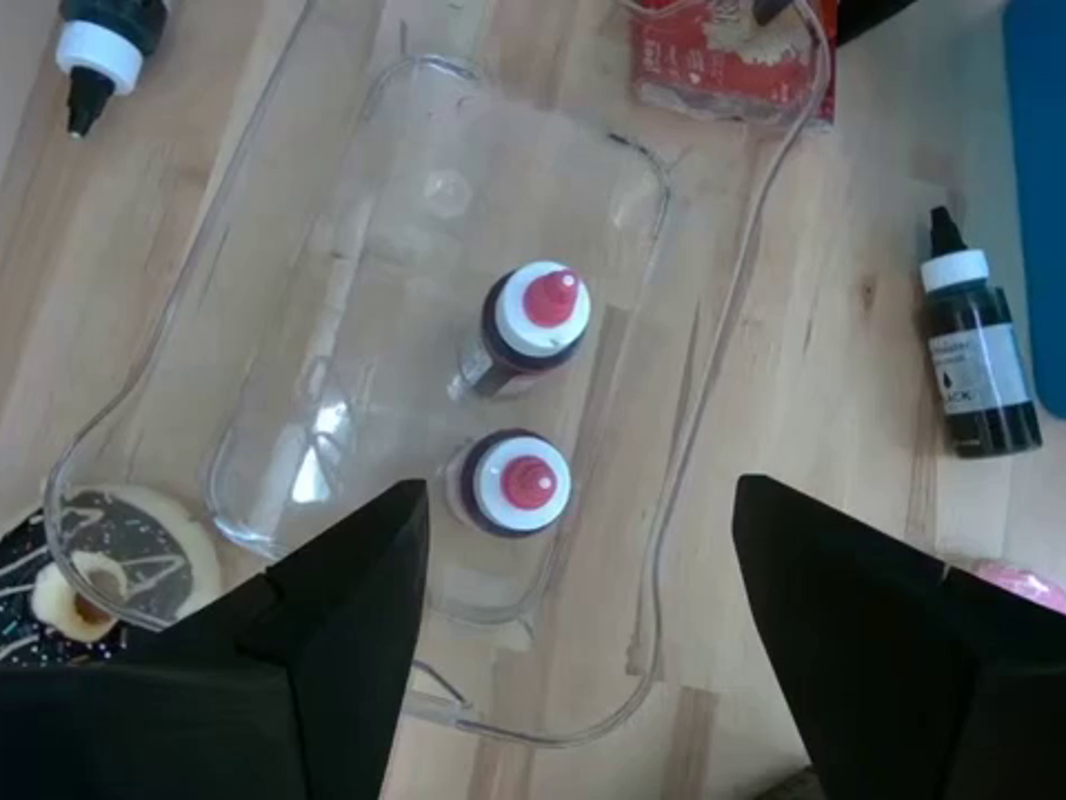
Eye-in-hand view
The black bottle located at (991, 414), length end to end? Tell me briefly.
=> Approximately 119 mm.
